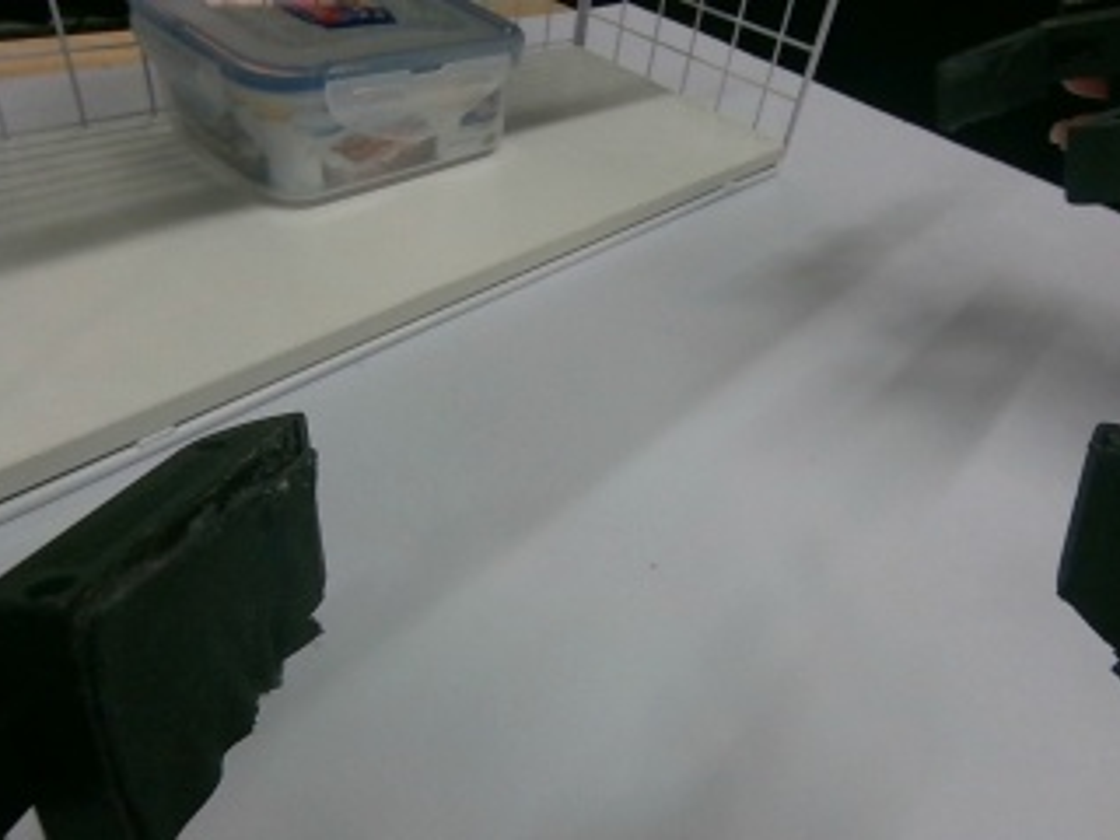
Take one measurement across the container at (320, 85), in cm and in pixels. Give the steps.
Physical span ≈ 12.2 cm
Opposite edges: (169, 101), (502, 101)
Span in the image = 502 − 169 = 333 px
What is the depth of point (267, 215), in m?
0.27
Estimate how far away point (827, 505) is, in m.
0.23
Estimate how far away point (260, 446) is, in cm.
7.7
